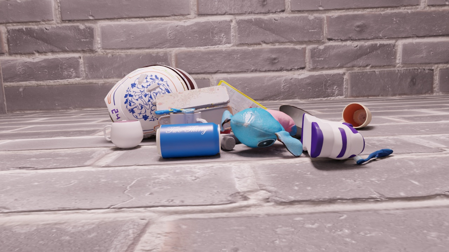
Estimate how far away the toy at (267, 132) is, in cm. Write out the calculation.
Edges: (221, 126), (301, 142)
Actual size ≈ 20.3 cm
Apparent size = √((301 - 221)² + (142 - 126)²) = 82 px
Focal length ≈ 320 px
Distance from the camera = focal length · actual size / apparent size = 320 · 20.3 / 82 = 79.2 cm
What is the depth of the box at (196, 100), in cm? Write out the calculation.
Edges: (156, 109), (229, 98)
Actual size ≈ 21.7 cm
Apparent size = √((229 - 156)² + (109 - 98)²) = 74 px
Distance from the camera = focal length · actual size / apparent size = 320 · 21.7 / 74 = 93.8 cm
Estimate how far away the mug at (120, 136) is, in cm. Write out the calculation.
Edges: (103, 133), (143, 133)
Actual size ≈ 11.3 cm
Apparent size = 143 - 103 = 40 px
Distance from the camera = focal length · actual size / apparent size = 320 · 11.3 / 40 = 90.4 cm
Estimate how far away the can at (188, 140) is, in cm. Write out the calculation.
Edges: (156, 141), (219, 138)
Actual size ≈ 15.0 cm
Apparent size = √((219 - 156)² + (141 - 138)²) = 63 px
Distance from the camera = focal length · actual size / apparent size = 320 · 15.0 / 63 = 76.2 cm
